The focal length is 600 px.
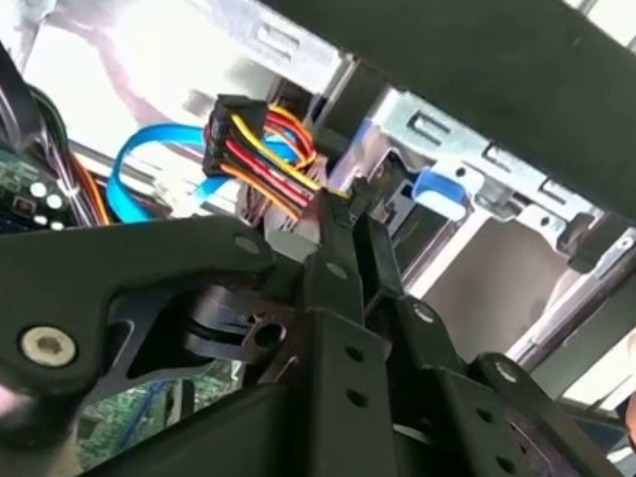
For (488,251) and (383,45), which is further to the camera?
(488,251)

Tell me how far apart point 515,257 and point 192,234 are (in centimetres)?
18.7

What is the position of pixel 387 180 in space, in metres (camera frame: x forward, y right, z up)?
(0.195, 0.022, 0.018)

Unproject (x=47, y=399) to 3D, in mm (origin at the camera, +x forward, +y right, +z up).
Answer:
(65, -31, -18)

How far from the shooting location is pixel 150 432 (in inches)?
14.48

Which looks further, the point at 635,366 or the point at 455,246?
the point at 635,366

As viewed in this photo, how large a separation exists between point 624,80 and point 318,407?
126 mm

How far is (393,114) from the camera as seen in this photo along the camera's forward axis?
159mm

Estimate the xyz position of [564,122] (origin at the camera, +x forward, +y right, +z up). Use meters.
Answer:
(0.160, 0.065, 0.030)

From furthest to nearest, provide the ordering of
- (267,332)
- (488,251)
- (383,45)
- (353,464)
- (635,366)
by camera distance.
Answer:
(635,366)
(488,251)
(383,45)
(267,332)
(353,464)

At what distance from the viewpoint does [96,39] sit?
0.301m

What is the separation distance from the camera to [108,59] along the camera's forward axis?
1.004 feet

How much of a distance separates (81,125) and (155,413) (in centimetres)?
18.4

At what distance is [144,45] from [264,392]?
10.24 inches

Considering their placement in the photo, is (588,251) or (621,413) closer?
(588,251)

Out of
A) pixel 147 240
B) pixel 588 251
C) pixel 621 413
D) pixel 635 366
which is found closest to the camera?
pixel 147 240

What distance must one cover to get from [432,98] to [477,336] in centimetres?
14.3

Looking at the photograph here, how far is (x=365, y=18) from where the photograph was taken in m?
0.141

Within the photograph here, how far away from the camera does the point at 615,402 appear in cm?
49.4

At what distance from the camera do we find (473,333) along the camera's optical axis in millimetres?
269

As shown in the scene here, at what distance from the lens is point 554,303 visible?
203mm

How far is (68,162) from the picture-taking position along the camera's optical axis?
0.830ft
